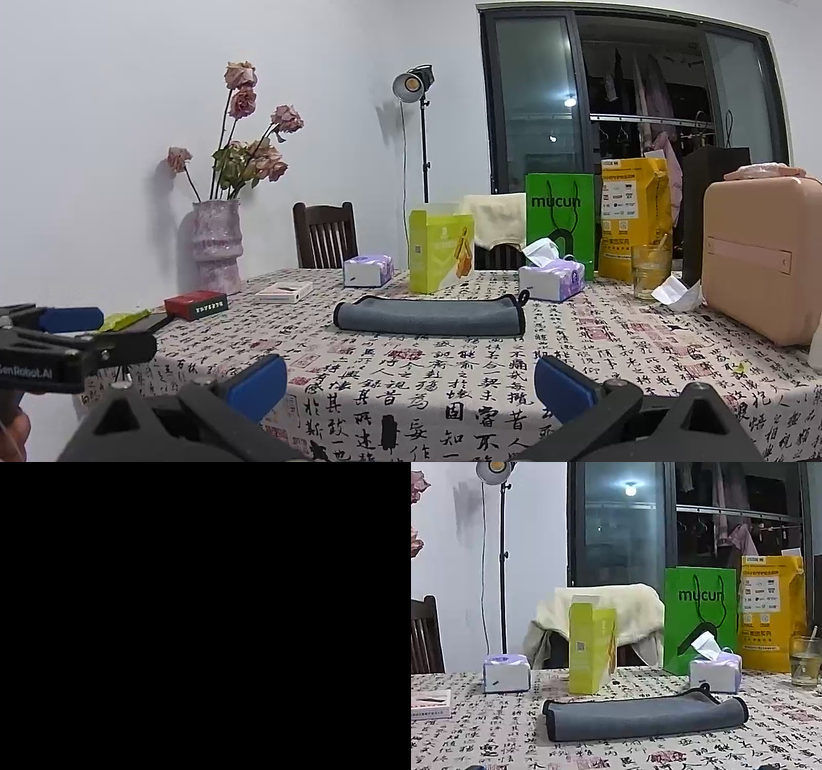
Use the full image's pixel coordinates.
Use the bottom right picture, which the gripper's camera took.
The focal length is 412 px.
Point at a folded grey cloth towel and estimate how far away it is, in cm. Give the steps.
Pixel: (644, 720)
Edge pixels: (545, 725), (745, 702)
Size in pixels = sqrt((745 - 545)**2 + (725 - 702)**2) = 201 px
Actual size ~ 29.4 cm
Depth = focal length * actual size / size in pixels = 412 * 29.4 / 201 = 60.3 cm
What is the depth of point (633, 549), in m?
2.530
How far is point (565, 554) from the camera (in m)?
2.342
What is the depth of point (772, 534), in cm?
330.5
